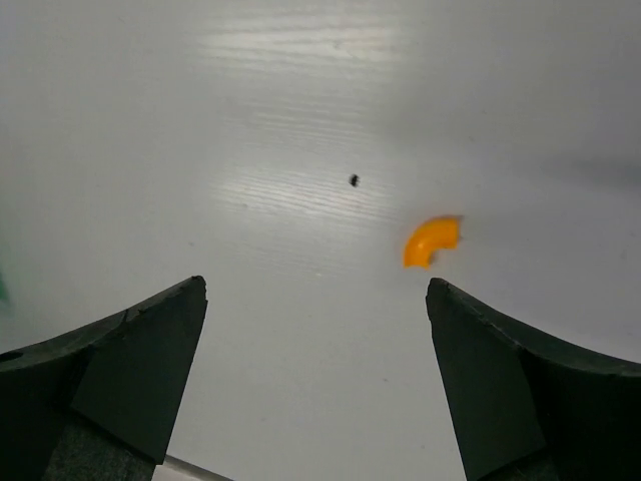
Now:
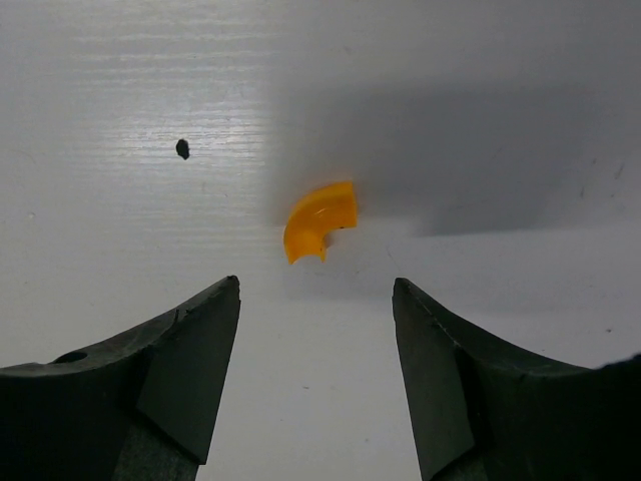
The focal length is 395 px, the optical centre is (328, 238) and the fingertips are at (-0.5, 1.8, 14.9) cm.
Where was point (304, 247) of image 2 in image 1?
[415, 259]
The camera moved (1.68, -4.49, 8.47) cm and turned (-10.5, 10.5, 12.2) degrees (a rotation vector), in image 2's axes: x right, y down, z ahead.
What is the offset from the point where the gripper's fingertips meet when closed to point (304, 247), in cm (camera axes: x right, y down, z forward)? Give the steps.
Same point in image 1: (415, 259)
Lens distortion: small
With the camera's turn undone = (415, 259) rotated by (10.5, -10.5, -12.2) degrees = (337, 176)
Disparity in y = 176 - 247 = -71 px
Pixels from centre = 176 - 238 = -62 px
Depth = (focal length * move down - pixels from centre * move ahead) / disparity = (395 * (-4.49) - (-62) * 8.47) / (-71) = (-1773.55 - (-525.14)) / (-71) = -1248.41 / (-71) = 17.6 cm
Right of the camera = (x - centre x) * depth / focal length = (304 - 328) * 17.6 / 395 = -1.1 cm
Down from the camera = (y - centre y) * depth / focal length = (247 - 238) * 17.6 / 395 = 0.4 cm
From the fingertips = (right, down, depth) - fingertips = (-1.1, 0.4, 17.6) - (-0.5, 1.8, 14.9) = (-0.6, -1.4, 2.7) cm
If I closed now, would that point be between the fingertips? no
